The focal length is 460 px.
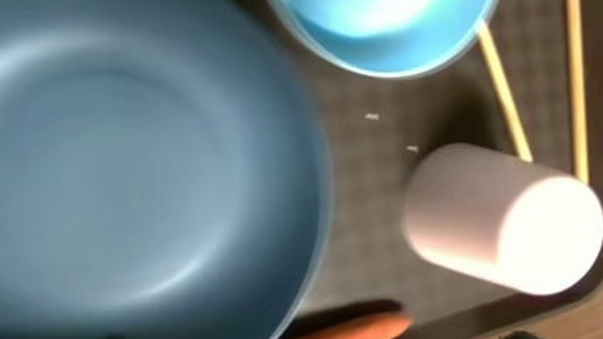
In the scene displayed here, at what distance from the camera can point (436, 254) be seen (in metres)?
0.259

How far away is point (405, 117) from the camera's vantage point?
10.72 inches

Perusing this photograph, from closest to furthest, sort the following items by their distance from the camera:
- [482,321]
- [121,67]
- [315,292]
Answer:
[121,67], [315,292], [482,321]

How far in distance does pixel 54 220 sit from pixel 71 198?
13 mm

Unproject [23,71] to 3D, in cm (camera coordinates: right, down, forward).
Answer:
(-12.9, -4.5, 21.9)

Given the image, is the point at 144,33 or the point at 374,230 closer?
the point at 144,33

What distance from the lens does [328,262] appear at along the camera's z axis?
0.269m

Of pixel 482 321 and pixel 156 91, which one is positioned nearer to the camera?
pixel 156 91

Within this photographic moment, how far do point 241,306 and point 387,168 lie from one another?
11.4 cm

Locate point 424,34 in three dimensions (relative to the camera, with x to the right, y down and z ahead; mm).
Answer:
(60, -66, 230)

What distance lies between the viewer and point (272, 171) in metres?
0.236

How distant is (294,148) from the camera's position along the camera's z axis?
0.725 ft

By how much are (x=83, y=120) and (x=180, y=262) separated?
0.086 m

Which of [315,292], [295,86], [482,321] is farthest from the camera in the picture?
[482,321]

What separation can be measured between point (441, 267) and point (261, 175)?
0.434 ft

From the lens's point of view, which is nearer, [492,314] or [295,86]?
[295,86]

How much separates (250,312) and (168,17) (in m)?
0.144

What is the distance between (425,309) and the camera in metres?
0.288

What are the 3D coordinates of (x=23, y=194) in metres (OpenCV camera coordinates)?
(-0.135, 0.012, 0.225)

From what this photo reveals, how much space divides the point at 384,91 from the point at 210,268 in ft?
0.454

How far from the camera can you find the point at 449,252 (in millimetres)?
244

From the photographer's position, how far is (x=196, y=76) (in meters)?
0.234

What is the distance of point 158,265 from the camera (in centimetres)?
24.3
